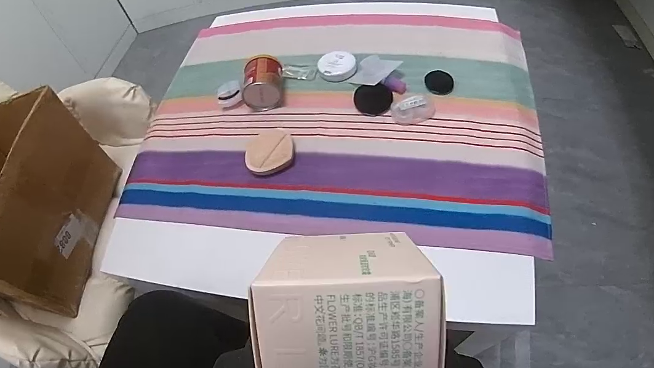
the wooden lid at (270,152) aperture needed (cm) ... 6.7
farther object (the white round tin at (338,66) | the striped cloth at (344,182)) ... white round tin
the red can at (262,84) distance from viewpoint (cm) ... 49.2
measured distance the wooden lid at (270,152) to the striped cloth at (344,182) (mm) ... 109
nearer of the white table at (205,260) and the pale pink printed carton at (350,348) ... pale pink printed carton
